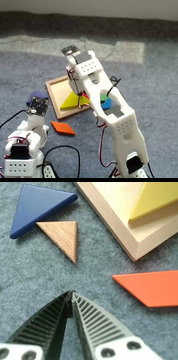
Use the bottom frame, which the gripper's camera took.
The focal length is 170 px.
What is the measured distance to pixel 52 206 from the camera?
13.4 cm

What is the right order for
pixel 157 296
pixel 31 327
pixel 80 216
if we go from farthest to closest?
pixel 80 216
pixel 157 296
pixel 31 327

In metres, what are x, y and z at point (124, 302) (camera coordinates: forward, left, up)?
(0.132, -0.028, -0.025)

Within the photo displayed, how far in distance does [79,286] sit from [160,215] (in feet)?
0.27

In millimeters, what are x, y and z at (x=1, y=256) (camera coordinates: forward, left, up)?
(146, 78, 13)

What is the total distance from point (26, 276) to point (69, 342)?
66mm

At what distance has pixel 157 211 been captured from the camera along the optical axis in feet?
0.43

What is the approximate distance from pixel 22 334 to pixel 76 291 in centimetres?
5.9

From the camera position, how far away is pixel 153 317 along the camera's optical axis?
0.13 metres

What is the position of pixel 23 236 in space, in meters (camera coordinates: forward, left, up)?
(0.145, 0.057, 0.030)

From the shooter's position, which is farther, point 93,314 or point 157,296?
point 157,296

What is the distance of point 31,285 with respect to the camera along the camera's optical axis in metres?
0.14

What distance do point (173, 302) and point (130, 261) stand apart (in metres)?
0.04

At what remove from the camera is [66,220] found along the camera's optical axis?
0.14m

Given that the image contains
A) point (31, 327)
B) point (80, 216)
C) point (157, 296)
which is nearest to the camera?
point (31, 327)

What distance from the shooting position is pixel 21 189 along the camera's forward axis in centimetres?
13.9

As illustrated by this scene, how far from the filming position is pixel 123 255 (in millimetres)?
136

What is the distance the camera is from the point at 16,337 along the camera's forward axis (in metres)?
0.08

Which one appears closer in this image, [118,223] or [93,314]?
[93,314]

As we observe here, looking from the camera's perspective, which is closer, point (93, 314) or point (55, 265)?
point (93, 314)

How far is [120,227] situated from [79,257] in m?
0.04

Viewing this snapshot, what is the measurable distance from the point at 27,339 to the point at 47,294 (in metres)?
0.06

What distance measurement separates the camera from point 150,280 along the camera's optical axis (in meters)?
0.12
